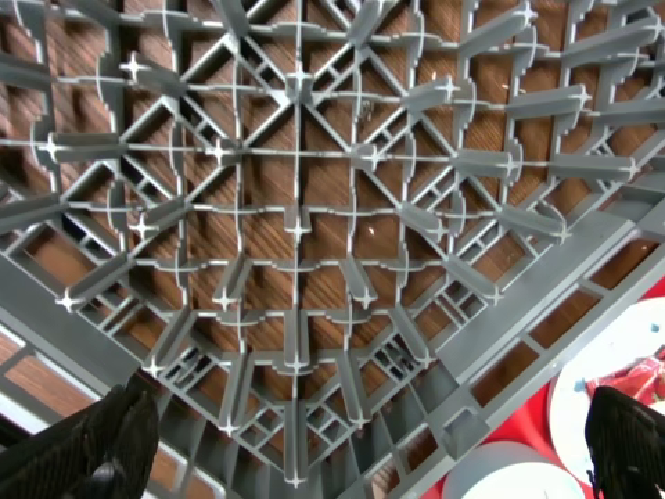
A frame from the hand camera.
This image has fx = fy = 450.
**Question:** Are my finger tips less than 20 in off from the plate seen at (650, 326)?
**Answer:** Yes.

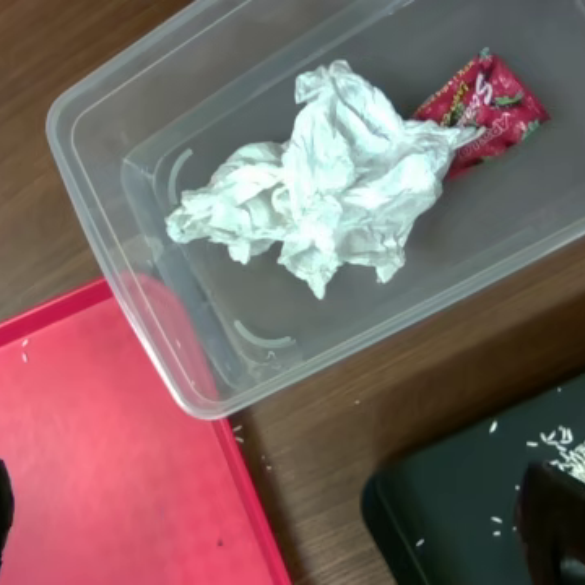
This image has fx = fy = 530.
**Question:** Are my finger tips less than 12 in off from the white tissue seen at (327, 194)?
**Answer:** Yes.

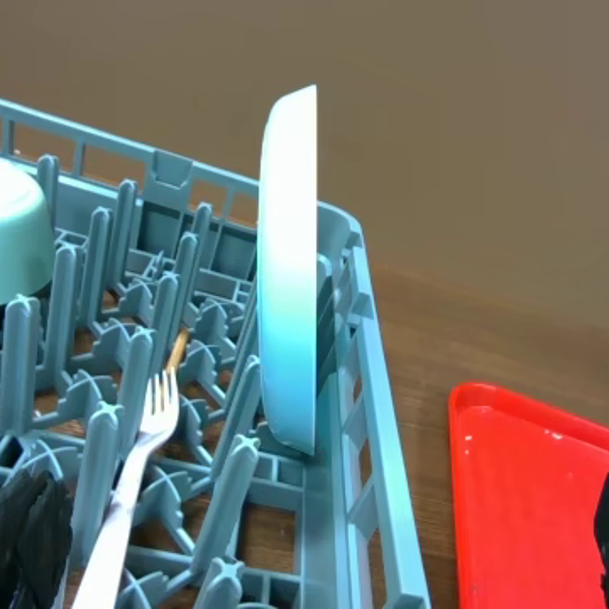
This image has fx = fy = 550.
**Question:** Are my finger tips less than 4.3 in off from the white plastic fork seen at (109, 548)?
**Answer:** No.

